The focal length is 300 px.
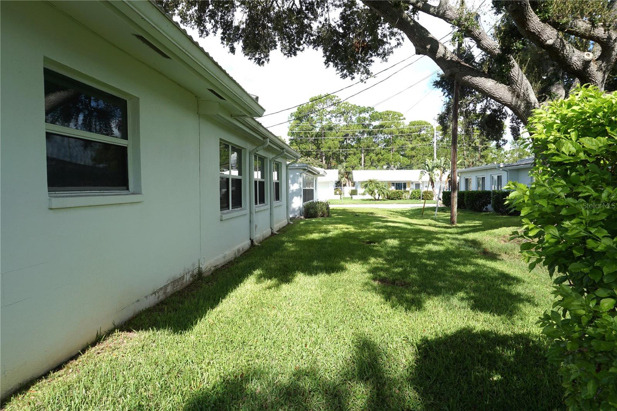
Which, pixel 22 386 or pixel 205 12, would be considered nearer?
pixel 22 386

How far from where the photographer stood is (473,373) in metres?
2.55

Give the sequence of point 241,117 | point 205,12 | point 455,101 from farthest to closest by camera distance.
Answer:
point 455,101, point 205,12, point 241,117

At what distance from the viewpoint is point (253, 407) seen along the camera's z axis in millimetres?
2156

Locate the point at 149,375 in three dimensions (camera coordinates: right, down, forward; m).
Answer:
(-1.30, 1.39, 2.48)

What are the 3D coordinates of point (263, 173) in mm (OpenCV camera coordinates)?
(-1460, -1025, 9789)

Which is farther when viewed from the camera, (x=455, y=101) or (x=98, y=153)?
(x=455, y=101)

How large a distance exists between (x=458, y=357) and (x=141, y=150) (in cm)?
405

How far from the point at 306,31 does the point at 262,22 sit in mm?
1554

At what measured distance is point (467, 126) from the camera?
1733 centimetres

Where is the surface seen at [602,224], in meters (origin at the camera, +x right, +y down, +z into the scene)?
(1.40, 0.09, 1.44)

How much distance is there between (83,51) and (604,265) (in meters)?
4.07

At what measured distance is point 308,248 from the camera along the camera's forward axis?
7.78 metres

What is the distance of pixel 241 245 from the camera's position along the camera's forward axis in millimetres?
7297

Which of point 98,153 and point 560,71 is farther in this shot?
point 560,71

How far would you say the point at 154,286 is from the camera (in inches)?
155

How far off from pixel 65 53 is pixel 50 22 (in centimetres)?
23

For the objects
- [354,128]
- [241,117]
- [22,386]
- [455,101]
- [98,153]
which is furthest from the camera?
[354,128]

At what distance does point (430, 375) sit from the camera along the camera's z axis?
254 cm

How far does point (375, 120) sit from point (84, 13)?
62939mm

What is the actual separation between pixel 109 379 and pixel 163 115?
318cm

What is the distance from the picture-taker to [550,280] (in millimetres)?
5203

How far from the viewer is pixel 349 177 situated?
171ft
